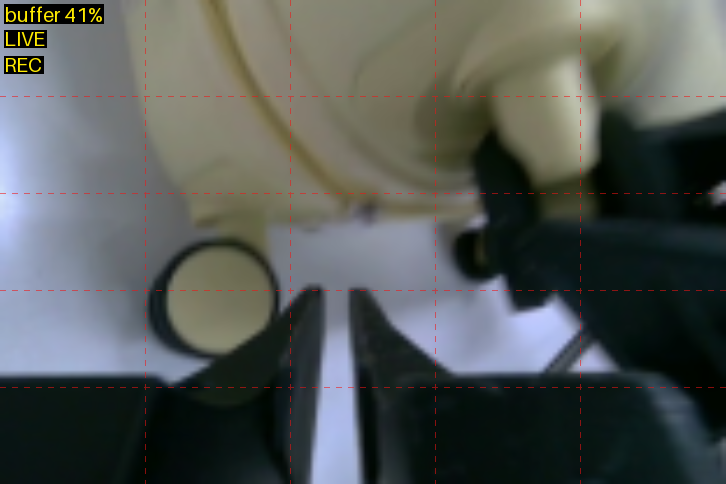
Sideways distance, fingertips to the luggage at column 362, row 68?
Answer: right 0.9cm
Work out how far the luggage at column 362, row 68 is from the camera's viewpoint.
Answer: about 14.6cm
